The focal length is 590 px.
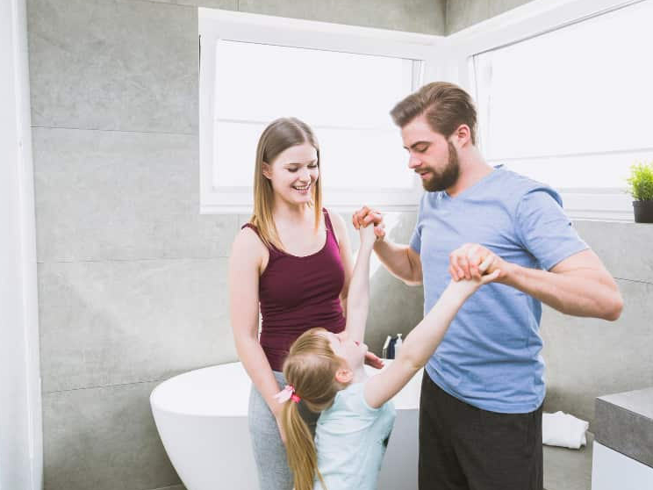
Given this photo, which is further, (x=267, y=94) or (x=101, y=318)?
(x=267, y=94)

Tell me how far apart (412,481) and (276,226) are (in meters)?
1.40

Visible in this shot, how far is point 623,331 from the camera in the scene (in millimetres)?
2523

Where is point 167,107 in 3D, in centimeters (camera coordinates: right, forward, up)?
(-77, 284, 66)

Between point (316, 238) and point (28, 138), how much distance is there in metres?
1.46

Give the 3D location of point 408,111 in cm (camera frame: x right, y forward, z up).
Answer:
(23, 167, 37)

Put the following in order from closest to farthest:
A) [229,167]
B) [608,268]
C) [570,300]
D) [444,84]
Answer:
[570,300] → [444,84] → [608,268] → [229,167]

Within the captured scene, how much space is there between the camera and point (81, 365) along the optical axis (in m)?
2.76

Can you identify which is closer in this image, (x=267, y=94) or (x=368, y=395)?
(x=368, y=395)

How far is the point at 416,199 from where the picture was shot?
365cm

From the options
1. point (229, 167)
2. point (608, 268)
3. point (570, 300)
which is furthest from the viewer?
point (229, 167)

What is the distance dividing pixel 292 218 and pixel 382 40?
205 cm

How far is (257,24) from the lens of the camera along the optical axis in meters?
3.14

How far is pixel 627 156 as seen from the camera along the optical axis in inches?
106

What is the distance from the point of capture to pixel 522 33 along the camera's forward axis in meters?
3.09

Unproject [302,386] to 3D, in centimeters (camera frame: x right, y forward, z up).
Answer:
(-6, 151, -36)

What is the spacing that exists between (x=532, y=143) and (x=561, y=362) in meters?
1.14

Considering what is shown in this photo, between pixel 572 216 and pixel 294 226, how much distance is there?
5.29ft

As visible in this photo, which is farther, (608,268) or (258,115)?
(258,115)

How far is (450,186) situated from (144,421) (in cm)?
204

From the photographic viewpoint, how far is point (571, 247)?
4.59ft

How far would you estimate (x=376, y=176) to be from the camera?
365 cm

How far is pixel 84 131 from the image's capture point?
2690mm
